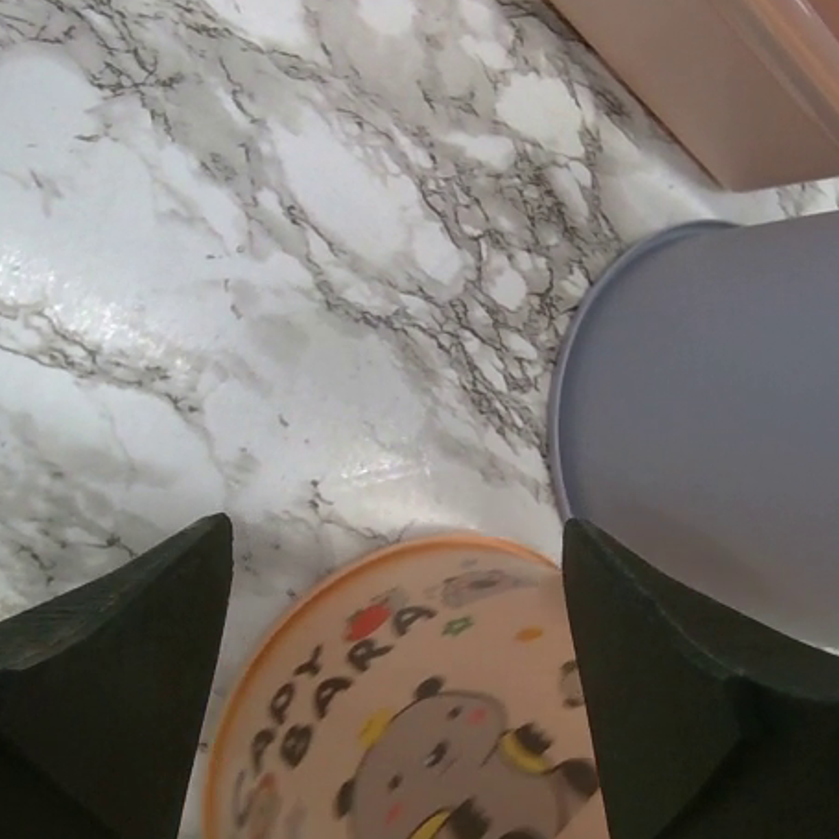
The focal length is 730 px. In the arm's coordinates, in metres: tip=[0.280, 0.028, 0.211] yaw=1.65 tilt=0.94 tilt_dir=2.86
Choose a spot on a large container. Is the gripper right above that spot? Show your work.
Large container: at (784, 87)
Spot straight below the gripper: (224, 478)
Error right in the picture ≈ 0.238 m
Error up in the picture ≈ 0.181 m
Picture right, in the arm's axes = (cos(yaw), sin(yaw)) = (cos(1.65), sin(1.65)) = (-0.079, 0.997)
Picture up, in the arm's axes = (-sin(yaw), cos(yaw)) = (-0.997, -0.079)
Move = error right · picture right + error up · picture up = 0.238 · (-0.079, 0.997) + 0.181 · (-0.997, -0.079) = (-0.199, 0.223) m
Goal = tip + move = (0.280, 0.028) + (-0.199, 0.223) = (0.081, 0.251) m
Distance to move = √((-0.199)² + 0.223²) = 0.299 m
Lined up (within 0.02 m)? 0.299 ≥ 0.02, so no
